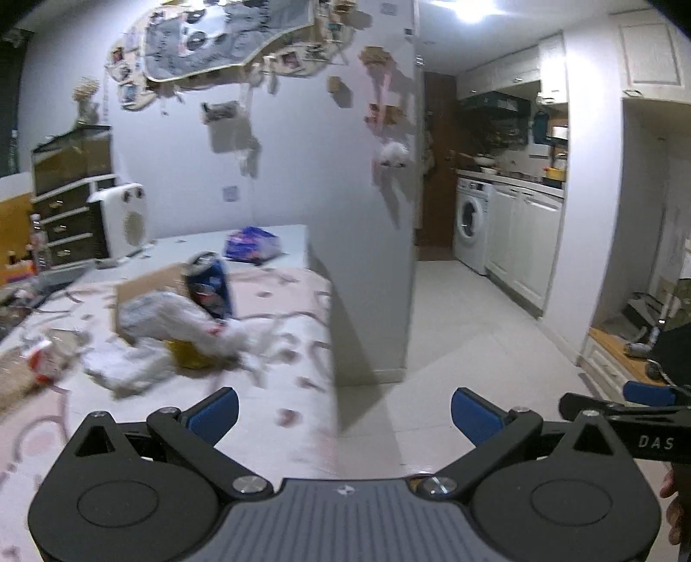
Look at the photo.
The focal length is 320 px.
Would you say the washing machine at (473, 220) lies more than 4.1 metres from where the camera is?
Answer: No
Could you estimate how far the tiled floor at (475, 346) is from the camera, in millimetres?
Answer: 1755
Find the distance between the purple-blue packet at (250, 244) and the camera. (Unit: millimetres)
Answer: 722
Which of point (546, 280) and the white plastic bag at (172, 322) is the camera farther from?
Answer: point (546, 280)
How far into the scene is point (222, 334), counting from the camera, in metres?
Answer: 0.365
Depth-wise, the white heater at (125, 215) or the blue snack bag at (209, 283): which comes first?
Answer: blue snack bag
